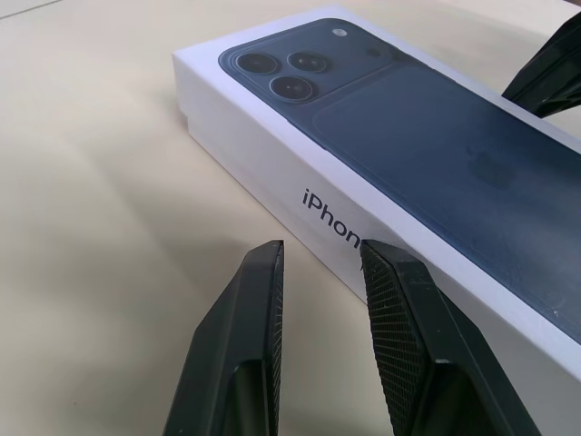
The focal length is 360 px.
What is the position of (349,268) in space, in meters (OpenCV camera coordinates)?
(0.019, 0.016, 0.120)

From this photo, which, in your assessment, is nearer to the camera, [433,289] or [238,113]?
[433,289]

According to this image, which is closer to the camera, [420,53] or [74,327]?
[74,327]

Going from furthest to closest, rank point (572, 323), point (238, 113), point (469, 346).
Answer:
point (238, 113) → point (572, 323) → point (469, 346)

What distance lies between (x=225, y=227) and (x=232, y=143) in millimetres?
32

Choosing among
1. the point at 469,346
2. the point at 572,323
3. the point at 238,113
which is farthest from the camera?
the point at 238,113

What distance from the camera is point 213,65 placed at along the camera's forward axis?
13.1cm

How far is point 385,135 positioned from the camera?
0.383ft

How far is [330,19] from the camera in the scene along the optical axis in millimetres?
165

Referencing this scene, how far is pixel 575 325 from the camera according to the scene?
3.52 inches

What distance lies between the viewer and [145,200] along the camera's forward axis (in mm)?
137

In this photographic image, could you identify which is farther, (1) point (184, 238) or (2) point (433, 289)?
(1) point (184, 238)

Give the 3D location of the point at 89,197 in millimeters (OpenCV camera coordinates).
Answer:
(-76, -8, 133)

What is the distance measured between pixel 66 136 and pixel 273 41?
0.312ft

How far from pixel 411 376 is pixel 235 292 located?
37 mm

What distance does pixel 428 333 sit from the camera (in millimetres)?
62

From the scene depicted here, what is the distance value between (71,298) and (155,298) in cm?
2.5

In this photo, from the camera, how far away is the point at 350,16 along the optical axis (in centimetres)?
16.9

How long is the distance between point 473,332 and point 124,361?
0.303ft

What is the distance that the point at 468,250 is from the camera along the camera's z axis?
9.4 centimetres

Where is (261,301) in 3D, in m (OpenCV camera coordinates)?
(-0.006, 0.016, 0.070)

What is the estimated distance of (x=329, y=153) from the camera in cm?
10.9
